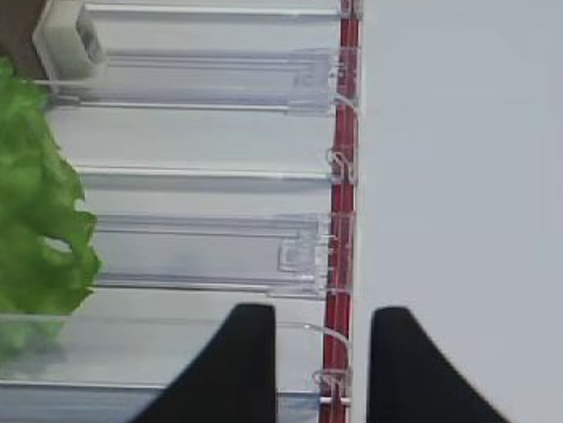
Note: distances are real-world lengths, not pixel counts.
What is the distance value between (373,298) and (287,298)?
3.6cm

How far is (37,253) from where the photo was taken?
28.6cm

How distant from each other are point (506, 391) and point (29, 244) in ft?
0.607

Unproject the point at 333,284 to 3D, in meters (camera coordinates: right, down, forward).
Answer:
(0.022, 0.031, 0.330)

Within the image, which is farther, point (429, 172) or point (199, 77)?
point (199, 77)

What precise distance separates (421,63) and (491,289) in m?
0.138

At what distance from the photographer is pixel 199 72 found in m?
0.410

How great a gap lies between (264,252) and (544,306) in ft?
0.394

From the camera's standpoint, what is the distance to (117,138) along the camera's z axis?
38.6 centimetres

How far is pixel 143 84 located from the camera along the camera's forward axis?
0.407 meters

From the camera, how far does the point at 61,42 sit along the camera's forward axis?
1.228 feet

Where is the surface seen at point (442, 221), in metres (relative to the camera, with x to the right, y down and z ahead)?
(0.072, 0.005, 0.345)

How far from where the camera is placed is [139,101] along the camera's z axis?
0.400m

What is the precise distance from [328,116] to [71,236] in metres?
0.155

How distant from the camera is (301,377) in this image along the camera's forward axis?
307mm

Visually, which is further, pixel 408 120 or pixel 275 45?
pixel 275 45

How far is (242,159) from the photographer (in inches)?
14.72

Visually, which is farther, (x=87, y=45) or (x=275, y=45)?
(x=275, y=45)

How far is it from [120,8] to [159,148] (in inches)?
4.25

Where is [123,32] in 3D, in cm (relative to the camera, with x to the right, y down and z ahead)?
(-8.6, -9.8, 43.1)

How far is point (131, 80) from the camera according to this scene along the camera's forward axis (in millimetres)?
409

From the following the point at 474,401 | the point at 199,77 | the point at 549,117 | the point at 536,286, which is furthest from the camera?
the point at 199,77

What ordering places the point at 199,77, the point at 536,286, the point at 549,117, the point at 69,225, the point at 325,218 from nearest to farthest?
the point at 69,225 < the point at 536,286 < the point at 325,218 < the point at 549,117 < the point at 199,77
